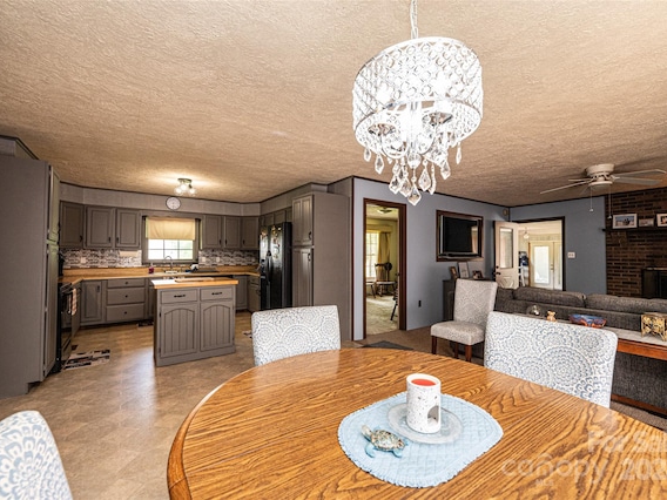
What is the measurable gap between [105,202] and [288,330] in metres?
5.38

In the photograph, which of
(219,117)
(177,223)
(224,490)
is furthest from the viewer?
(177,223)

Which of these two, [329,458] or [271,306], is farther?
[271,306]

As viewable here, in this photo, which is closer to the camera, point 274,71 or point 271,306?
point 274,71

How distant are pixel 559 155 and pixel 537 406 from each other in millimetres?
3326

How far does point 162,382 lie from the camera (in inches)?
116

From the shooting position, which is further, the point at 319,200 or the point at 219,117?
the point at 319,200

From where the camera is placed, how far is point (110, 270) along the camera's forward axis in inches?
217

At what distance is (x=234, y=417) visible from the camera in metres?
0.92

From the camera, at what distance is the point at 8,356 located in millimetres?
2631

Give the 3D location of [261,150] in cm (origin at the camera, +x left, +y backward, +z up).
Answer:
(76, -330, 104)

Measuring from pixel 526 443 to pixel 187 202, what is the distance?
21.3 feet

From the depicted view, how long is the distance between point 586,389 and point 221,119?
2782mm

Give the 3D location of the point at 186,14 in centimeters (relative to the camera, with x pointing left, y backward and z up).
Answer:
(67, -143, 107)

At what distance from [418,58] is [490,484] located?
48.9 inches

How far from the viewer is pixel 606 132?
2.72m

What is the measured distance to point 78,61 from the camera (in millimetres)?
1794

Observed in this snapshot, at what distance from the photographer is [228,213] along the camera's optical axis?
6.61 meters

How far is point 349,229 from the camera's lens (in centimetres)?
446

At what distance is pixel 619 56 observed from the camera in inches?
66.6

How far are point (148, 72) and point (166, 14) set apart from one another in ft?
1.91

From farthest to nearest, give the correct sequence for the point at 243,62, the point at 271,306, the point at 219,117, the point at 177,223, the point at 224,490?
the point at 177,223 > the point at 271,306 > the point at 219,117 > the point at 243,62 > the point at 224,490

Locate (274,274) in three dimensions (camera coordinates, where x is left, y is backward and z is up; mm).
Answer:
(946, -5027, -385)
